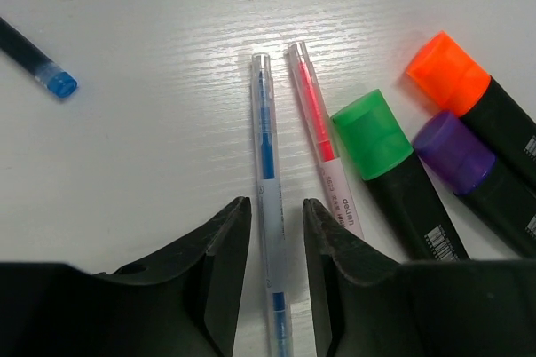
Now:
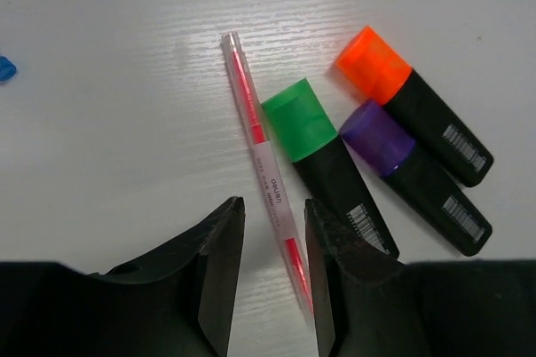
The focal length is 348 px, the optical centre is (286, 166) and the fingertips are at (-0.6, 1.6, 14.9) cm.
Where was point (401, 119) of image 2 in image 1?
[480, 132]
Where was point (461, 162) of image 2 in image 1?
out of view
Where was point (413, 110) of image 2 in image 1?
[493, 122]
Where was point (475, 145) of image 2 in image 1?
out of view
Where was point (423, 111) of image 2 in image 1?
[504, 123]
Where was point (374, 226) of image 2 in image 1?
[452, 249]
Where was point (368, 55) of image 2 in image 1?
[444, 63]
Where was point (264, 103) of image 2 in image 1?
[335, 117]
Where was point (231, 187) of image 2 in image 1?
[297, 208]
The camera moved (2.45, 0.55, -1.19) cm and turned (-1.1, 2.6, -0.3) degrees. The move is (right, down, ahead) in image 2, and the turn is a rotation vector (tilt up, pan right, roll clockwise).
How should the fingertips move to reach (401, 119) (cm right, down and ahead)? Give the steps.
Same point in image 1: (480, 132)
Lens distortion: small
Without the rotation = (480, 132) rotated by (1.1, -2.6, 0.3) degrees = (460, 127)
Shift in x = 460 − 401 = 59 px
Pixels from centre = 460 − 286 = 174 px
Depth = (focal length × move right − pixels from centre × move ahead) / shift = (348 × 2.45 − 174 × (-1.19)) / 59 = (852.6 − (-207.06)) / 59 = 1059.66 / 59 = 18.0 cm
Right of the camera = (x − centre x) × depth / focal length = (401 − 286) × 18.0 / 348 = 5.9 cm
Down from the camera = (y − centre y) × depth / focal length = (119 − 166) × 18.0 / 348 = -2.4 cm
From the fingertips = (right, down, depth) − fingertips = (5.9, -2.4, 18.0) − (-0.6, 1.6, 14.9) = (6.5, -4.0, 3.1) cm
If I closed now, would that point be between the fingertips? no
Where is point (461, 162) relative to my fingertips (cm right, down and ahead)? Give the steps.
Same point in image 1: out of view, so can't triangulate
Estimated depth ≈ 18.4 cm
Right of the camera = (x − centre x) × depth / focal length = (461 − 286) × 18.4 / 348 = 9.3 cm
Down from the camera = (y − centre y) × depth / focal length = (162 − 166) × 18.4 / 348 = -0.2 cm
From the fingertips = (right, down, depth) − fingertips = (9.3, -0.2, 18.4) − (-0.6, 1.6, 14.9) = (9.9, -1.8, 3.5) cm
If I closed now, would that point be between the fingertips? no
